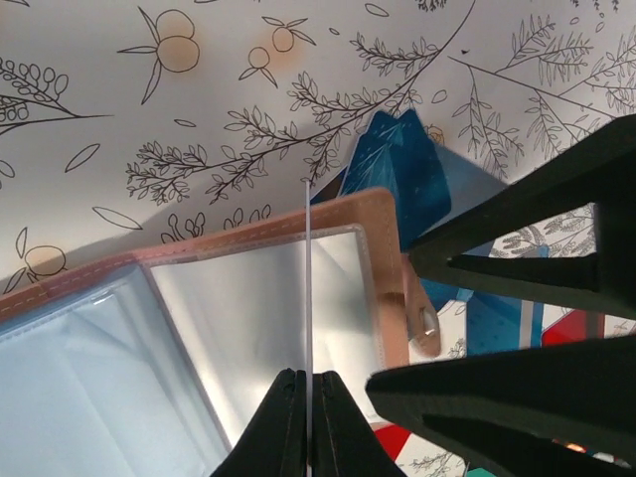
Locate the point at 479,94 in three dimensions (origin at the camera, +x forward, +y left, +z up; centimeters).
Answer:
(16.3, -6.1, 5.4)

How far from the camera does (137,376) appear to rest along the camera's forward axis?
0.132 m

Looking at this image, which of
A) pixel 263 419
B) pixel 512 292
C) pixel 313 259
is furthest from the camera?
pixel 512 292

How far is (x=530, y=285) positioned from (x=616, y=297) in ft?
0.084

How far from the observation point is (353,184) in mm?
149

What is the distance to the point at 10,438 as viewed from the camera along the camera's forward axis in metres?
0.118

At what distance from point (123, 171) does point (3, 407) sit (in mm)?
73

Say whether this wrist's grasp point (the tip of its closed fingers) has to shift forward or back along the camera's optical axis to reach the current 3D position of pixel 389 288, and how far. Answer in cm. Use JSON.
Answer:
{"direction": "forward", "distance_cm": 4.4}

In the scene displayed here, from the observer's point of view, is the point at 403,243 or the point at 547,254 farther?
the point at 547,254

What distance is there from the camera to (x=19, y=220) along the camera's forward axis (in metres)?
0.106

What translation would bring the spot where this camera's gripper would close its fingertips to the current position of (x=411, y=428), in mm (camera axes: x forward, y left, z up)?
(24, -28, -18)

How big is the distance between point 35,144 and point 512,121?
0.167 meters

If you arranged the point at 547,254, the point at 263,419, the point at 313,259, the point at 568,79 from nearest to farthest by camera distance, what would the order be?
the point at 263,419 → the point at 313,259 → the point at 568,79 → the point at 547,254

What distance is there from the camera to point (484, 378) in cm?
9.4

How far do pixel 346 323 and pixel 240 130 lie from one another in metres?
0.073

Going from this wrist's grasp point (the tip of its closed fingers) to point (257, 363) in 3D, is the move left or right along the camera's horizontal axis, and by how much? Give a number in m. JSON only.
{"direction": "left", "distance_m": 0.019}

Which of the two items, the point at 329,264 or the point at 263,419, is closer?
the point at 263,419

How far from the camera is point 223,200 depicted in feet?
0.426

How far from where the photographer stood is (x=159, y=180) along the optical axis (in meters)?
0.119

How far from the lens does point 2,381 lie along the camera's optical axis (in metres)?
0.112

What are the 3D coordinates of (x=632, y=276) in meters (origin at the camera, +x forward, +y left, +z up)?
(0.137, -0.098, -0.012)

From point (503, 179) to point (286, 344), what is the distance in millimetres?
114

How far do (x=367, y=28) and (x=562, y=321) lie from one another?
19.9 cm

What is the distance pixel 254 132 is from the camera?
128 millimetres

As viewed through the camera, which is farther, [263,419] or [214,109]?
[214,109]

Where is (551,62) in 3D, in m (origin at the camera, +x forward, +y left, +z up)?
(0.175, -0.093, 0.071)

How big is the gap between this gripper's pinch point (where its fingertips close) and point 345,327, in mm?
55
